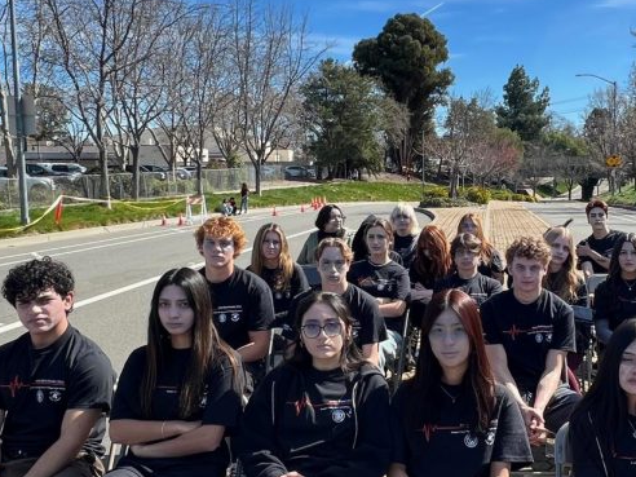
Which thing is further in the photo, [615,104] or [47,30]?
[615,104]

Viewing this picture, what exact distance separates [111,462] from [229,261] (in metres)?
1.51

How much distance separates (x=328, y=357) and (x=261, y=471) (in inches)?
21.7

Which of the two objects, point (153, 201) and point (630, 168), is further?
point (630, 168)

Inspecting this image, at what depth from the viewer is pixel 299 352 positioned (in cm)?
316

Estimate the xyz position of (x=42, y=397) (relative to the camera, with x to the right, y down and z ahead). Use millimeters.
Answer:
(-1245, 730, 3340)

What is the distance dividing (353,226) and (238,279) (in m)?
20.0

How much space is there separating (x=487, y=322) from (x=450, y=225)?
1879 centimetres

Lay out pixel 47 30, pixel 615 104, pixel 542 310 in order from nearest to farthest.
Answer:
1. pixel 542 310
2. pixel 47 30
3. pixel 615 104

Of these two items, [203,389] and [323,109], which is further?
[323,109]

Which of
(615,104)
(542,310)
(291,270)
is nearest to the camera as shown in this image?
(542,310)

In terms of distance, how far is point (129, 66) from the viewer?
1240 inches

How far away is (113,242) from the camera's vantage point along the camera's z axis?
2101 centimetres

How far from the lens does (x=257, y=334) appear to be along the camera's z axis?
176 inches

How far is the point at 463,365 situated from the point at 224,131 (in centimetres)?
4442

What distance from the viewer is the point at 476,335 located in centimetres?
298

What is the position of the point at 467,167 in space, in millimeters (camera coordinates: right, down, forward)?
(11215, -5347, 49504)

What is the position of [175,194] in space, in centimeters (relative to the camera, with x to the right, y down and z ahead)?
(-736, -233, 3718)

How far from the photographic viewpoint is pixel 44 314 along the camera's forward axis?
3329 millimetres

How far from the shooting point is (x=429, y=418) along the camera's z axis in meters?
2.99

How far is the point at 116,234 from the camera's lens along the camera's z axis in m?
23.9

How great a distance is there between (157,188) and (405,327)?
105ft

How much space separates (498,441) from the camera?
290 cm
